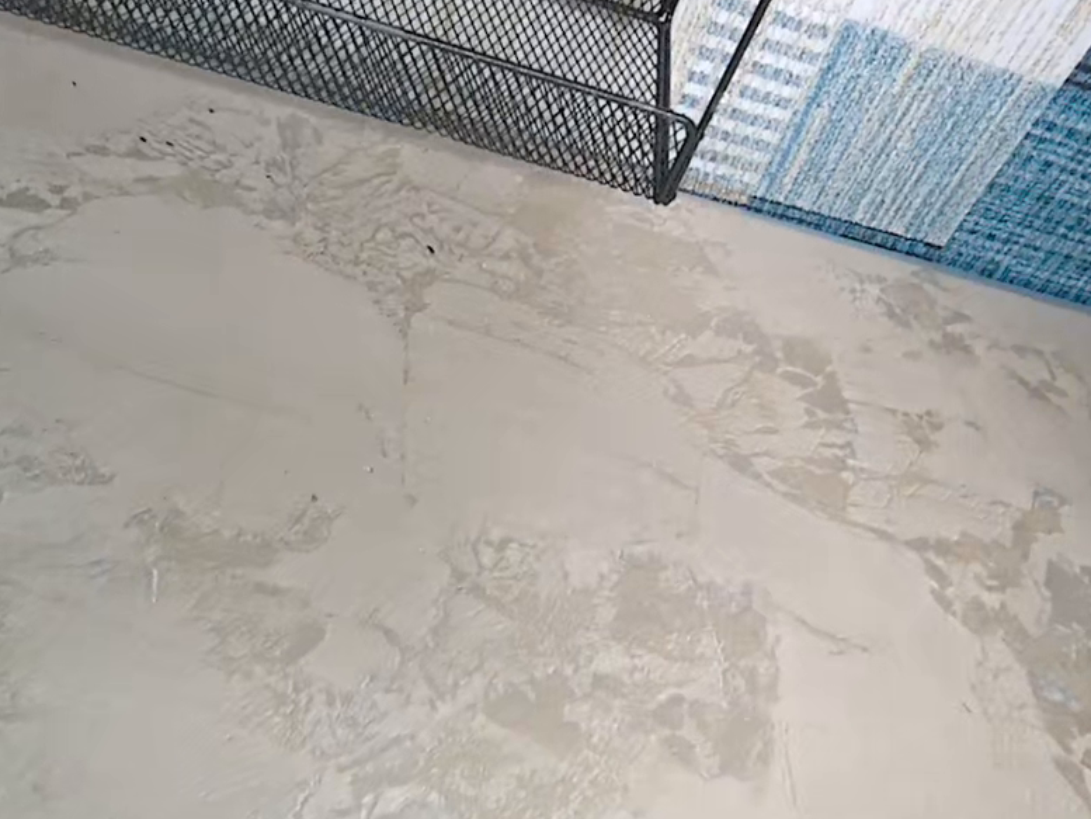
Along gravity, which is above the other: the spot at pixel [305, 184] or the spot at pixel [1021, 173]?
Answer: The spot at pixel [1021, 173] is higher.
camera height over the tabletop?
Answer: It's 33.5 centimetres up.
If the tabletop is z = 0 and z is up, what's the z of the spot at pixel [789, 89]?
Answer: It's 5.8 centimetres up.
